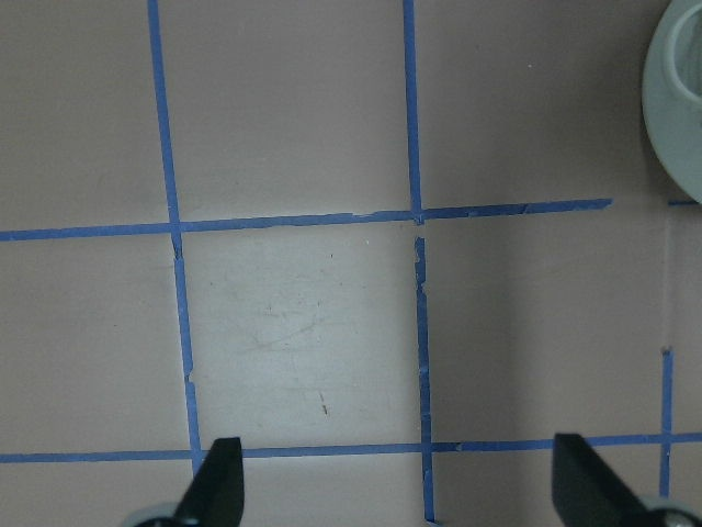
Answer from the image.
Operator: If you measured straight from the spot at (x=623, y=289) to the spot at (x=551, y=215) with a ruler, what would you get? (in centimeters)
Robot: 10.1
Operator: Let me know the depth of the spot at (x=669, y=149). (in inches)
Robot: 16.8
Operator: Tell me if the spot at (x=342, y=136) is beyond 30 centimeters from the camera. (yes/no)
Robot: Yes.
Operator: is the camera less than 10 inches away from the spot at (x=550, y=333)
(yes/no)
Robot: No.
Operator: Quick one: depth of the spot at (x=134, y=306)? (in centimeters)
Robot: 50.8
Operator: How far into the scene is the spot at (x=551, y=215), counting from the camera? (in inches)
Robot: 19.0
